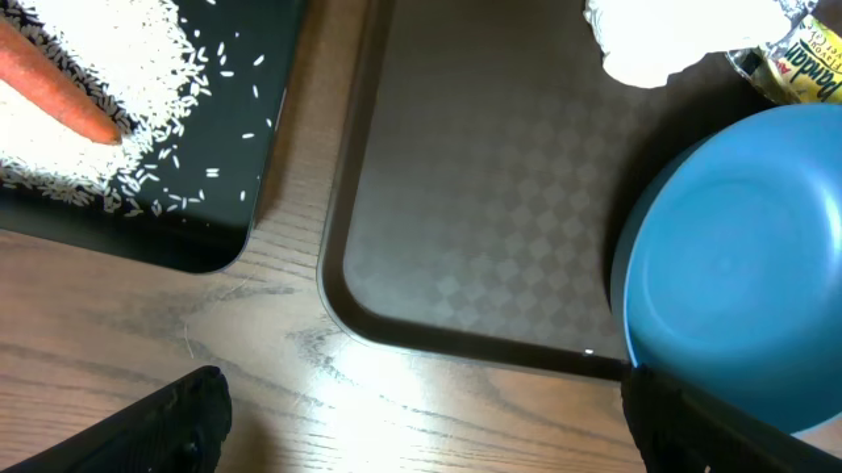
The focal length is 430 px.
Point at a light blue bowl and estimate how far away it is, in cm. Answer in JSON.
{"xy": [726, 271], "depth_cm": 29.6}
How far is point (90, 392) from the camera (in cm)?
26.5
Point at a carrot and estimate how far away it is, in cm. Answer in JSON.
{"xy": [33, 76], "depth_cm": 21.0}
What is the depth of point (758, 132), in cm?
25.7
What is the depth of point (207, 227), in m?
0.252
